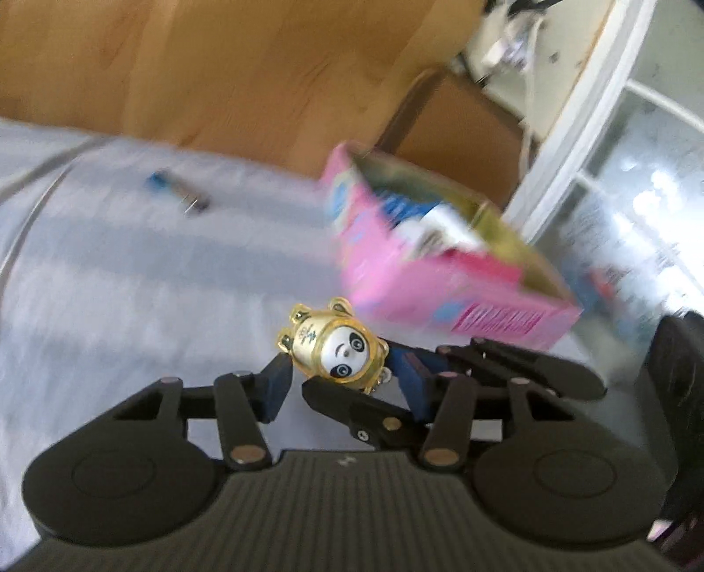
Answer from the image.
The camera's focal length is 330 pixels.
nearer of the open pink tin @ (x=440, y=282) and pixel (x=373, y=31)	the open pink tin @ (x=440, y=282)
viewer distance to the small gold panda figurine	133 mm
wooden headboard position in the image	(x=198, y=66)
